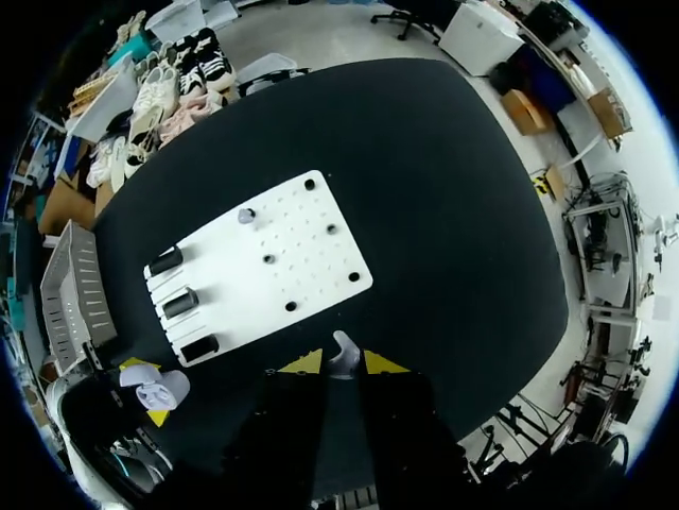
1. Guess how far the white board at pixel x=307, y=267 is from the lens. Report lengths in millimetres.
256
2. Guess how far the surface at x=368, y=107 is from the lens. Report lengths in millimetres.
274
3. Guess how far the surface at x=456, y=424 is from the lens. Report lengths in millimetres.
282
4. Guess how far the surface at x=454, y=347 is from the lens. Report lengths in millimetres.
281
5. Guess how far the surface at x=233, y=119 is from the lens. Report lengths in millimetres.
256
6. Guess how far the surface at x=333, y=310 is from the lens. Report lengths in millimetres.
266
